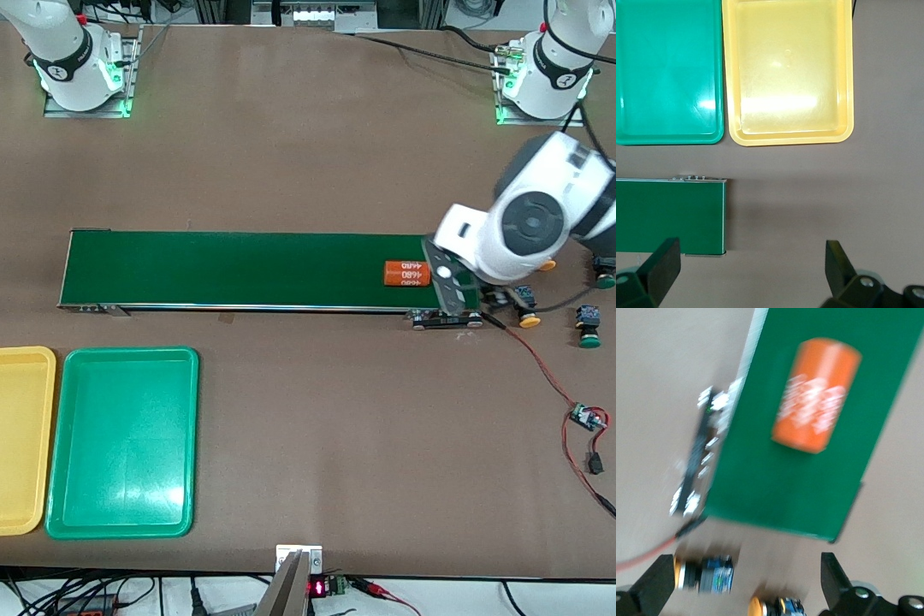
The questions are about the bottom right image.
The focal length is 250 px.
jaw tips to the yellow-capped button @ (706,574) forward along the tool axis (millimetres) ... 133
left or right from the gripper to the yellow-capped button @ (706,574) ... left
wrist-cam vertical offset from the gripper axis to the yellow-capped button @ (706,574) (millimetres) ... 85 down
